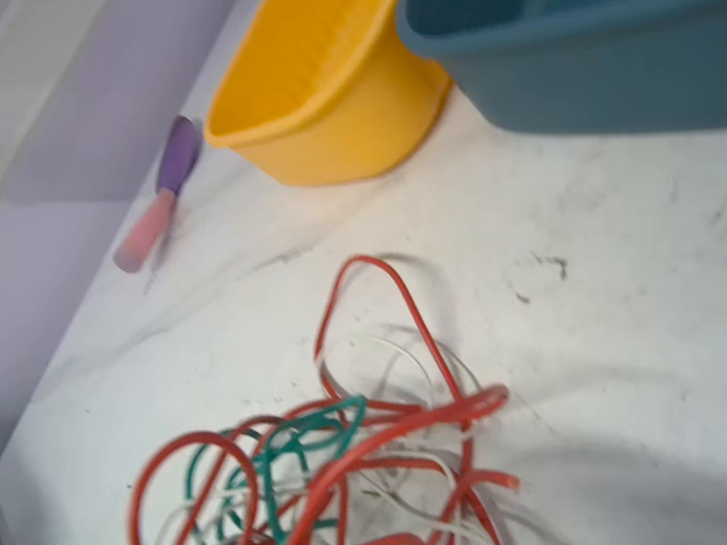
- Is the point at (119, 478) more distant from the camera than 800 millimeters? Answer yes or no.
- No
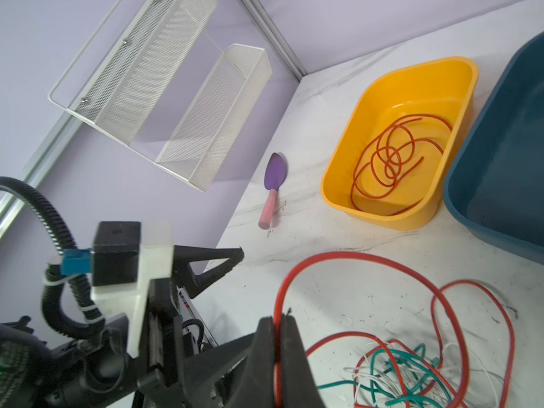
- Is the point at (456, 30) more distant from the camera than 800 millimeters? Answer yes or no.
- No
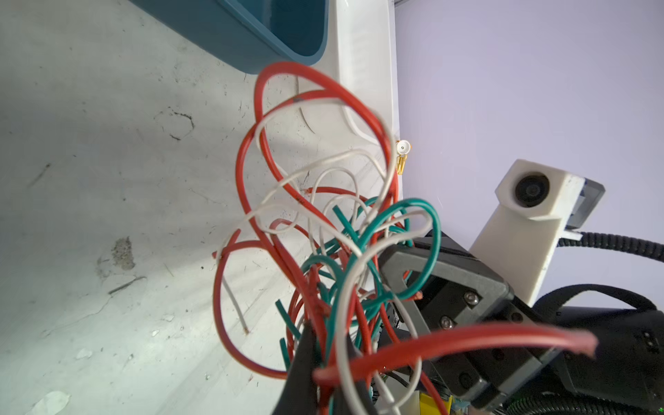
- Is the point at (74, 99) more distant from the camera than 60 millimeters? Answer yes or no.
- Yes
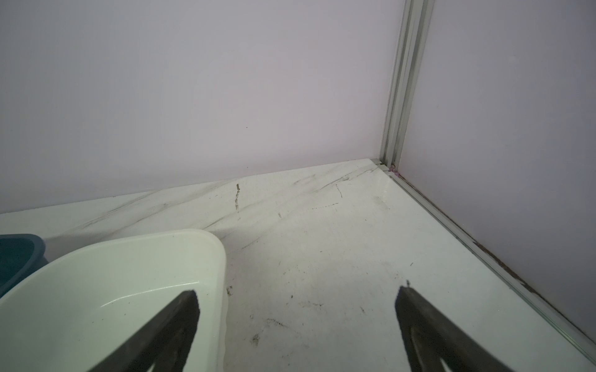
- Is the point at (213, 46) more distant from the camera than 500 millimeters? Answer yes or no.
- No
